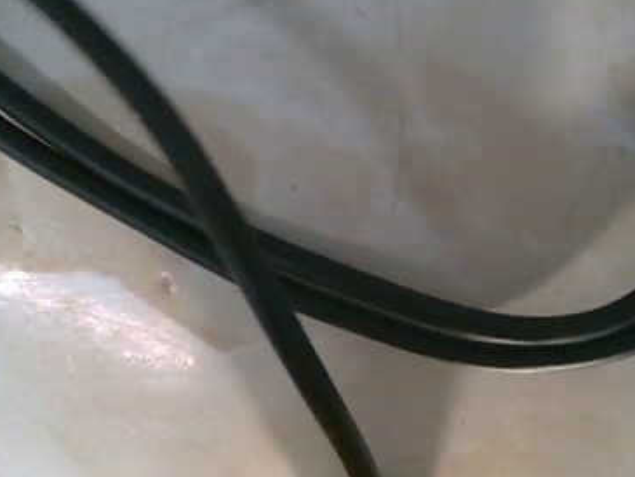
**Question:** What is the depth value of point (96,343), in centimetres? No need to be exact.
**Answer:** Approx. 9 cm

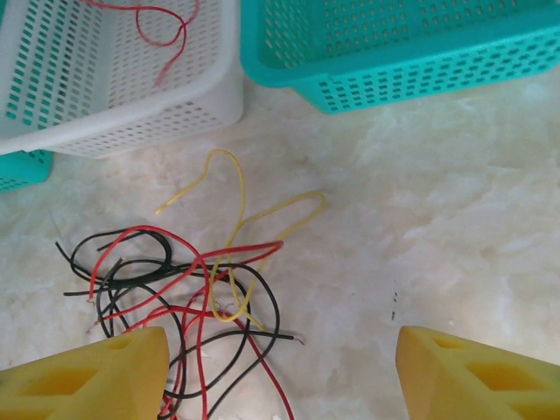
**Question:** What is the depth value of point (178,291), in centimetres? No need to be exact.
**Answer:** Approx. 32 cm

